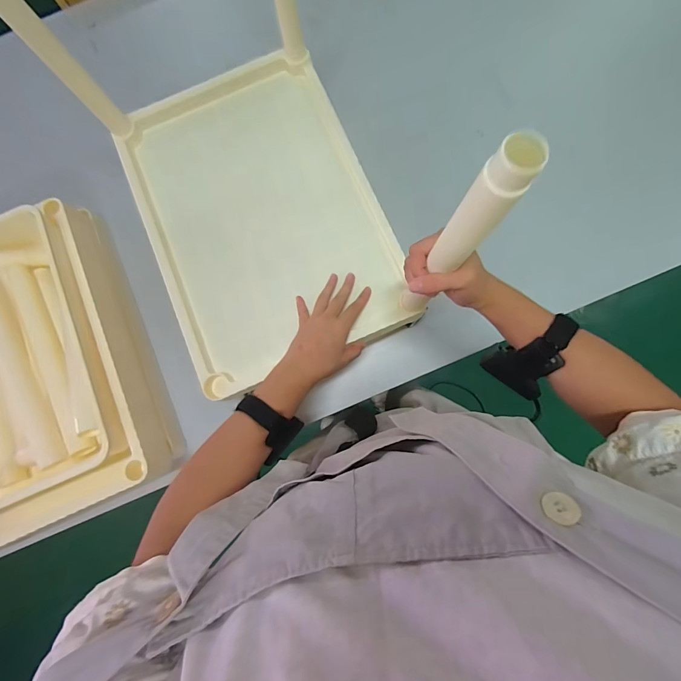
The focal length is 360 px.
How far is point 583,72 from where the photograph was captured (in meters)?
1.006

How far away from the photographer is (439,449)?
242 mm

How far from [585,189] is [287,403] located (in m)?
1.207

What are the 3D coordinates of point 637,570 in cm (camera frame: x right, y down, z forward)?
(12.8, 9.9, 15.5)

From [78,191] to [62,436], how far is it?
971mm

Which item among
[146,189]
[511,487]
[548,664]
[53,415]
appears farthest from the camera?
[146,189]

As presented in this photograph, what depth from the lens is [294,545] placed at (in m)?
0.205

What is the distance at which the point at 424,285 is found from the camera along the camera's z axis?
0.349 metres

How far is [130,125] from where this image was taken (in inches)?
21.80

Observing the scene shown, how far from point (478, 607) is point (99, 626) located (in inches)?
8.91

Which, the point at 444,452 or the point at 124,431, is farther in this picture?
the point at 124,431

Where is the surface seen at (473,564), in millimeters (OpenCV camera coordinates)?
(65, 108, 174)

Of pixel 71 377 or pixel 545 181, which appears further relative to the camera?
pixel 545 181

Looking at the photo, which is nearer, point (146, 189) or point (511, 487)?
point (511, 487)

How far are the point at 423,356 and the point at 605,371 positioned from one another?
0.274 meters

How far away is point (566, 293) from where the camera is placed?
4.226ft

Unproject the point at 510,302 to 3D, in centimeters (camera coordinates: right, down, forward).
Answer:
(17.3, -3.8, 36.5)

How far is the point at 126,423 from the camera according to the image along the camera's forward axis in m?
0.515

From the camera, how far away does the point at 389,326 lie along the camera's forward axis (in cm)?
49.5

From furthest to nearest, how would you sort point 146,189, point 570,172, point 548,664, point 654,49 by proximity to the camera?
point 570,172
point 654,49
point 146,189
point 548,664

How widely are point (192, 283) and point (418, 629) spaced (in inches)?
19.94

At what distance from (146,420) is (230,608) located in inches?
16.99

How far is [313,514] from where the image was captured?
227mm
